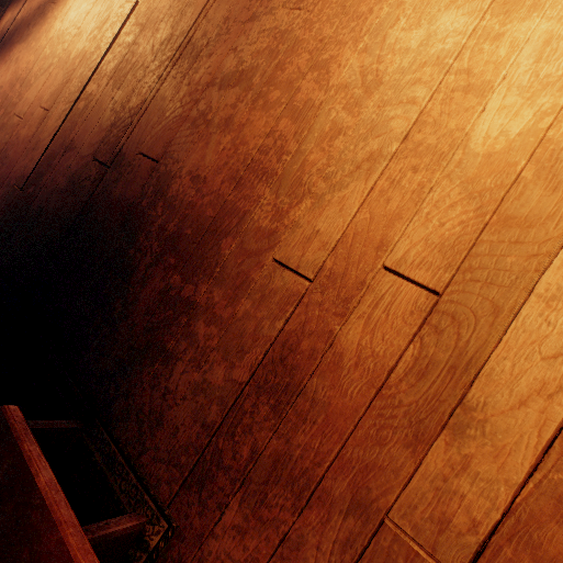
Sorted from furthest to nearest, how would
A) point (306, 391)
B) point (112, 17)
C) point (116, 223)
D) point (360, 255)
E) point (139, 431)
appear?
point (112, 17) → point (116, 223) → point (139, 431) → point (360, 255) → point (306, 391)

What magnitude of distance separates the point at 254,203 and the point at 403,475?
1.40m

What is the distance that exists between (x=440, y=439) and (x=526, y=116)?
1.25 metres

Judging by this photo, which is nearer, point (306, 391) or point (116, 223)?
point (306, 391)

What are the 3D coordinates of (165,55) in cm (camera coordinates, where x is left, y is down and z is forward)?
(89, -170, 277)

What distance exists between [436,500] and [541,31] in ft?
6.01

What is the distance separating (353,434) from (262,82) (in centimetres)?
199

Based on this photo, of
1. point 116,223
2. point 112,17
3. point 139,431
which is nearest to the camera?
point 139,431

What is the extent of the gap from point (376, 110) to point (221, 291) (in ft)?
3.76

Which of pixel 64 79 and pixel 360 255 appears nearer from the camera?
pixel 360 255

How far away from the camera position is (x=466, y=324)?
48.7 inches

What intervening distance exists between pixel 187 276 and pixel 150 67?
6.28 feet

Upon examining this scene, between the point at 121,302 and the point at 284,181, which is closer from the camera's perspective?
the point at 284,181

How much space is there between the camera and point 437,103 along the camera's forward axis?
1.59m

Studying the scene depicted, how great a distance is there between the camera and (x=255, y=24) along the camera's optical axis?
239cm

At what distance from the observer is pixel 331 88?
6.24ft

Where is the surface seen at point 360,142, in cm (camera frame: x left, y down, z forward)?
(-37, -65, 170)

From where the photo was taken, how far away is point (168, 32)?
9.39ft

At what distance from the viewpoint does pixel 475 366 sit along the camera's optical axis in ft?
3.87

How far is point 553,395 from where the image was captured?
105cm

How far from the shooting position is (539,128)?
4.47 ft

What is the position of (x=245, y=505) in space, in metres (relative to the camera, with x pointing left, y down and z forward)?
(0.15, 0.90, 1.35)

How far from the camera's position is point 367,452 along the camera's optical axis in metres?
1.23
